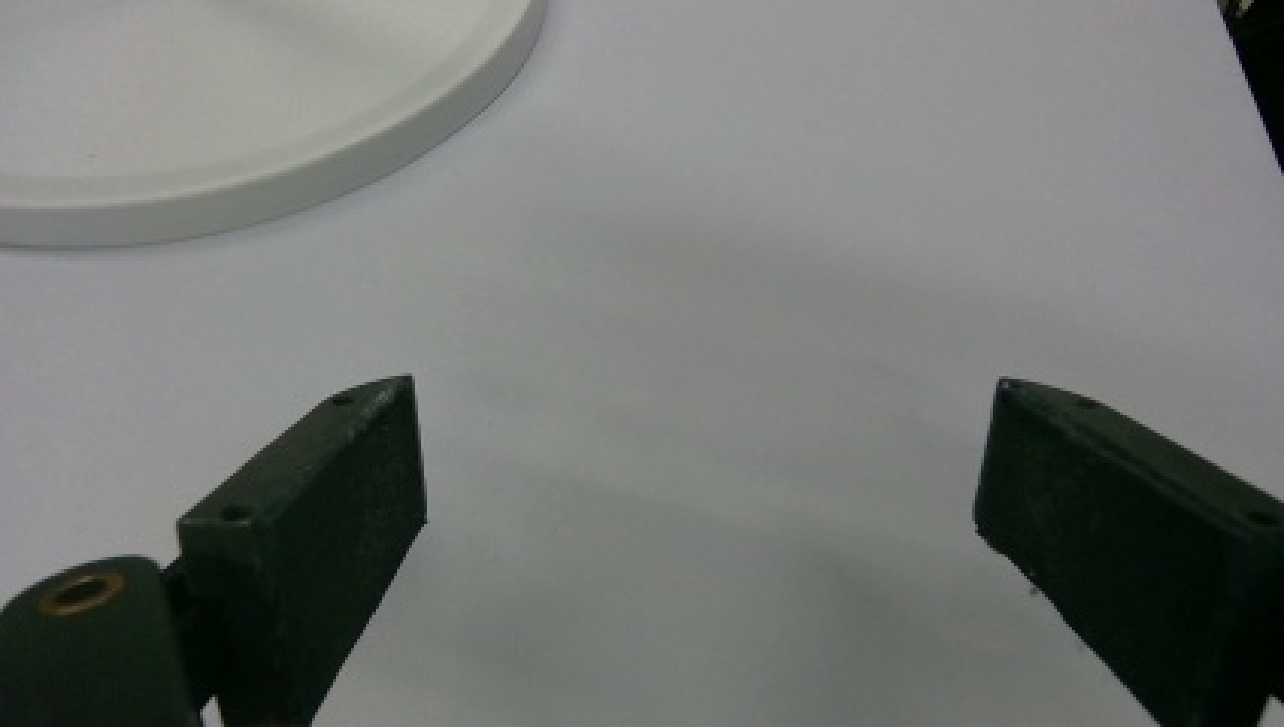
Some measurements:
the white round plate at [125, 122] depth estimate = 15.4 centimetres
